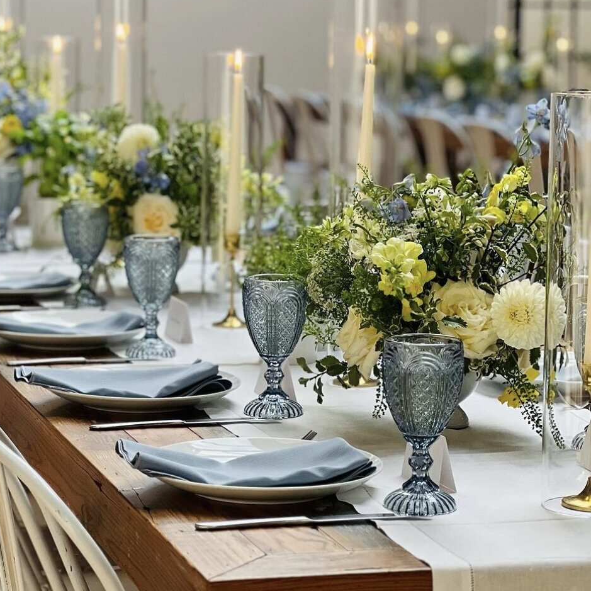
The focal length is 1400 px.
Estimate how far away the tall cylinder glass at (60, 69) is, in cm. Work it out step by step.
Opposite edges: (56, 34), (56, 112)
True size ≈ 19.1 cm
Apparent size = 112 - 34 = 78 px
Depth = focal length · true size / apparent size = 1400 · 19.1 / 78 = 342.8 cm
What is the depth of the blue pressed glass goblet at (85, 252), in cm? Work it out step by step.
Opposite edges: (84, 202), (84, 307)
True size ≈ 17.9 cm
Apparent size = 307 - 202 = 105 px
Depth = focal length · true size / apparent size = 1400 · 17.9 / 105 = 238.7 cm
